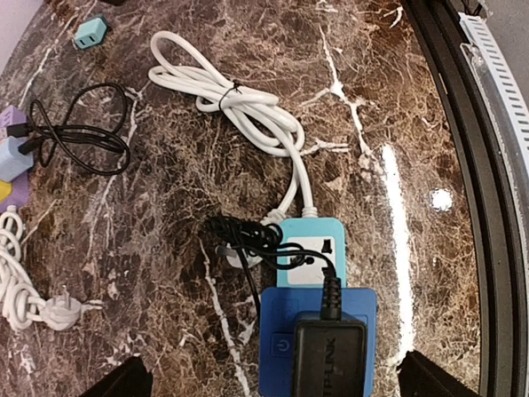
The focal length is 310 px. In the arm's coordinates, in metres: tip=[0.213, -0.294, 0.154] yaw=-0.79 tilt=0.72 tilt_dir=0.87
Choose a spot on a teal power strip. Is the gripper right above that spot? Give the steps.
Teal power strip: at (322, 234)
Going straight down, the gripper lands at: (283, 352)
Offset right in the picture ~ 0.027 m
Offset up in the picture ~ 0.073 m
Picture right, in the arm's axes = (cos(yaw), sin(yaw)) = (cos(-0.79), sin(-0.79)) = (0.704, -0.710)
Picture up, in the arm's axes = (-sin(yaw), cos(yaw)) = (0.710, 0.704)
Move = offset right * picture right + offset up * picture up = 0.027 * (0.704, -0.710) + 0.073 * (0.710, 0.704) = (0.071, 0.032) m
Goal = tip + move = (0.213, -0.294) + (0.071, 0.032) = (0.284, -0.262) m
Length of the move = sqrt(0.071**2 + 0.032**2) = 0.078 m
Lined up (within 0.02 m)? 0.078 >= 0.02, so no
